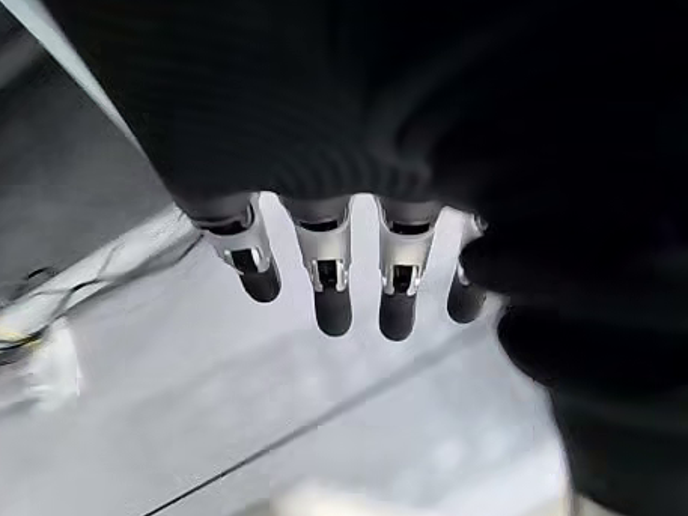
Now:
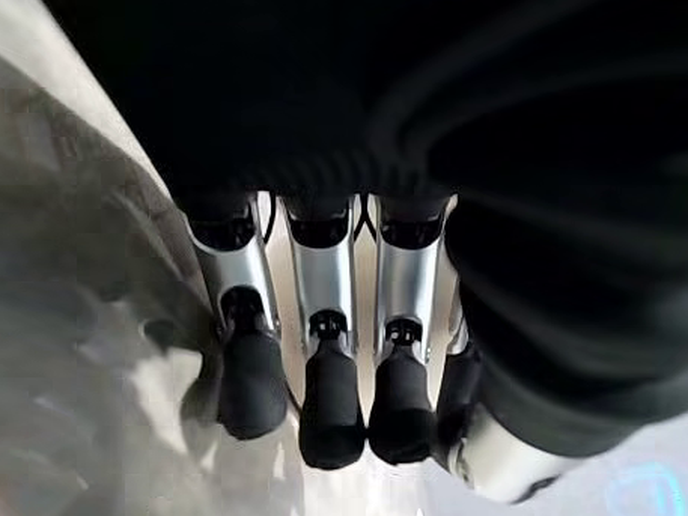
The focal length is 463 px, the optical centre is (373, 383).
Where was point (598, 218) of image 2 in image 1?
on the gripper
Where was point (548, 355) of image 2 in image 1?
on the gripper
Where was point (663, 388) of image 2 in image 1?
on the gripper
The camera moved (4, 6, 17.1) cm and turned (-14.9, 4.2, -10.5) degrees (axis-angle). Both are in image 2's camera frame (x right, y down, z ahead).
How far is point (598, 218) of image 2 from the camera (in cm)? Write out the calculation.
In image 1: it moves with the camera, so can't triangulate
Depth by eye ≈ 5.0 cm
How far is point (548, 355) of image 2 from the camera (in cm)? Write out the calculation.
In image 1: it moves with the camera, so can't triangulate
Depth by eye ≈ 6.9 cm
